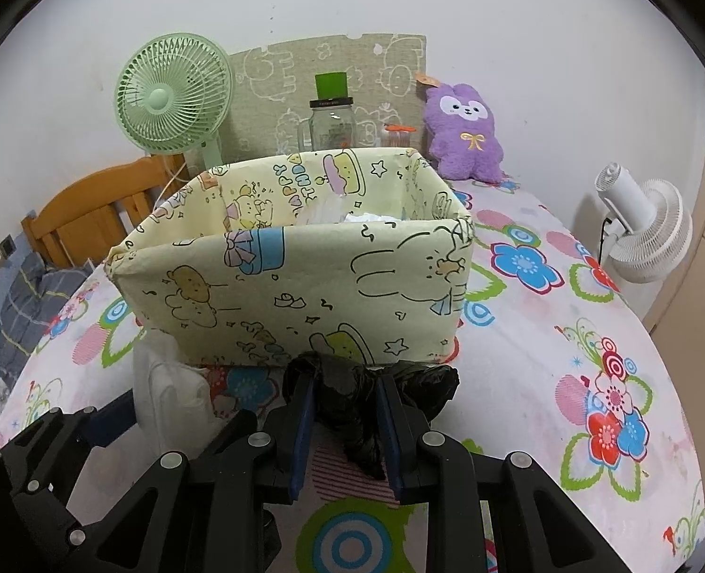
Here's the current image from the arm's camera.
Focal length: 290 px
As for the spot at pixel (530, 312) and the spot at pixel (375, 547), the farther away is the spot at pixel (530, 312).
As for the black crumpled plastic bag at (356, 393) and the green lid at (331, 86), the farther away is the green lid.
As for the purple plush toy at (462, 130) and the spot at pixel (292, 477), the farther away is the purple plush toy at (462, 130).
